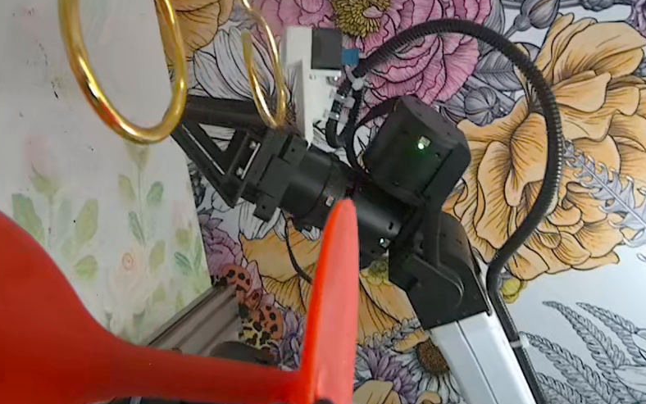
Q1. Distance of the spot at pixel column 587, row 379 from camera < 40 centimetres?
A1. Nope.

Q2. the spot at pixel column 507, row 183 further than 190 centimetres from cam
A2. Nope.

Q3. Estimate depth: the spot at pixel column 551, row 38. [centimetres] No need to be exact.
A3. About 77 centimetres from the camera.

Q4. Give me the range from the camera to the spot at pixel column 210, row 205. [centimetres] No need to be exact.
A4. I'd say 91 centimetres.

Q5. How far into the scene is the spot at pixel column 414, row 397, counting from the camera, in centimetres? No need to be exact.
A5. Maybe 89 centimetres.

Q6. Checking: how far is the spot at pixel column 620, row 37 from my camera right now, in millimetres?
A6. 756 millimetres from the camera.

